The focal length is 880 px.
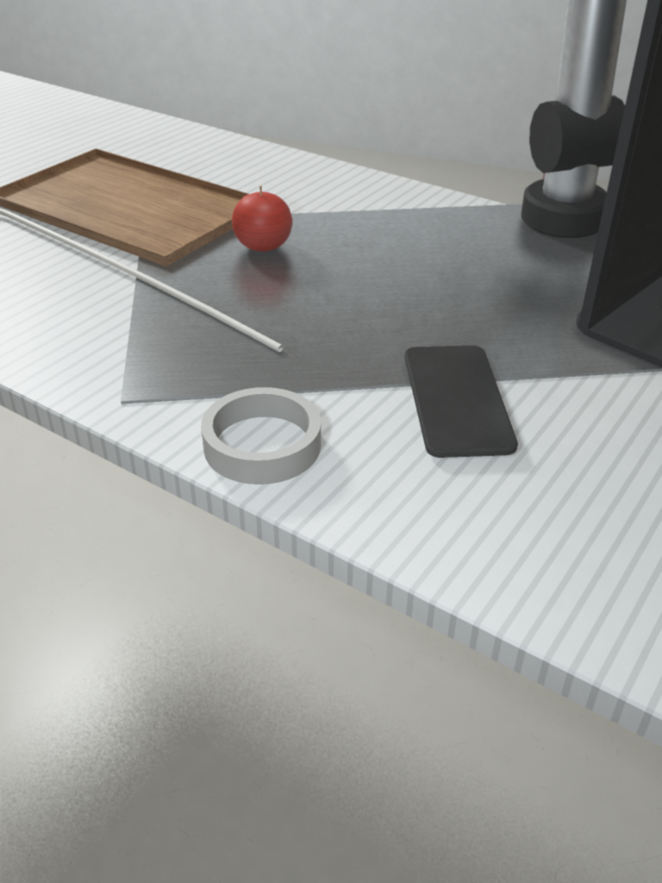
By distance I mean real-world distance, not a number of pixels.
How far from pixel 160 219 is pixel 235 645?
3.107 feet

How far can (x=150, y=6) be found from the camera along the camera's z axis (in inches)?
145.55

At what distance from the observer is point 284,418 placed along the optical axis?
72.9 centimetres

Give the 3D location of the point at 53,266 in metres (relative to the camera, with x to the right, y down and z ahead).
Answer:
(-0.297, -0.187, 0.938)

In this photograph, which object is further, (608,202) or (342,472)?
(342,472)

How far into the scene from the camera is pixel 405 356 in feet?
2.588

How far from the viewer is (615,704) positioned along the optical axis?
0.527 metres

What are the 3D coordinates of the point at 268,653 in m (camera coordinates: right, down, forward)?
(-0.120, 0.408, 1.688)

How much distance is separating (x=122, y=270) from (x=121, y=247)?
51 millimetres

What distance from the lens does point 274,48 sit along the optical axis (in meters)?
3.631

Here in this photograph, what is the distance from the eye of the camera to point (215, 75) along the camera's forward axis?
148.98 inches

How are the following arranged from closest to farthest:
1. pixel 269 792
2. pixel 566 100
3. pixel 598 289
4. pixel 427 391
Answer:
pixel 598 289, pixel 427 391, pixel 566 100, pixel 269 792

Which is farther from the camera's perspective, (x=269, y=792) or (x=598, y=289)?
(x=269, y=792)

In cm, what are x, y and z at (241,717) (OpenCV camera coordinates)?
(-16.1, 49.6, 157.8)

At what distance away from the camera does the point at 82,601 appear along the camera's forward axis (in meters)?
1.786

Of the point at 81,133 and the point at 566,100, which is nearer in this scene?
the point at 566,100

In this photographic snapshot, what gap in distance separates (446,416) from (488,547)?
0.140 meters

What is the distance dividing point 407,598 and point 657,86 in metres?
0.367

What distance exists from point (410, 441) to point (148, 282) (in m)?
0.355

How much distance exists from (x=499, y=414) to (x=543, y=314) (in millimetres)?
189

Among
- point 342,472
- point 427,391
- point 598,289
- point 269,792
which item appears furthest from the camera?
point 269,792

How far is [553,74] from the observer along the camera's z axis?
334.0cm

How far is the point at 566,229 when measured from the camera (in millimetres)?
983
